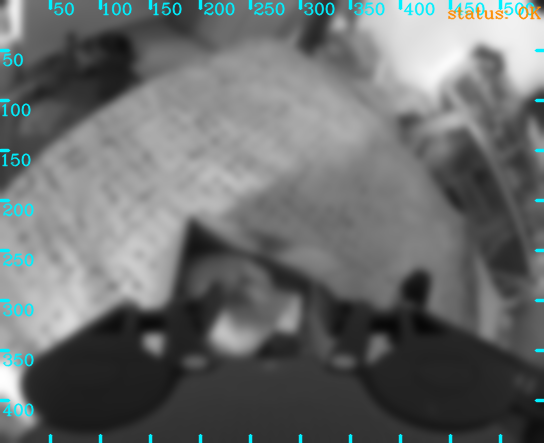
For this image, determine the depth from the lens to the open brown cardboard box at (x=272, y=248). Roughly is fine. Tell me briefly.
Depth: 20 cm.
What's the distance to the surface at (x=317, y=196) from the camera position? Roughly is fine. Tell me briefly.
It's 35 cm away.
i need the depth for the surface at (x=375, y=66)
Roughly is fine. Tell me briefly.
I'd estimate 63 cm.
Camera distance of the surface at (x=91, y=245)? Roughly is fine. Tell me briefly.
The camera is 20 cm from the surface at (x=91, y=245).
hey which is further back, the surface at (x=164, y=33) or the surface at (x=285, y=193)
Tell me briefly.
The surface at (x=164, y=33) is farther.
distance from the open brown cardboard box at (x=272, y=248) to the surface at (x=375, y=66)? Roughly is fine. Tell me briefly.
About 76 cm, straight-line.
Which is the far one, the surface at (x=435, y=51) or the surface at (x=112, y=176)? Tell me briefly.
I'd go with the surface at (x=435, y=51).
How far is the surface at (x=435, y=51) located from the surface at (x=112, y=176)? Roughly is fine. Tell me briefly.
Looks like 116 cm.
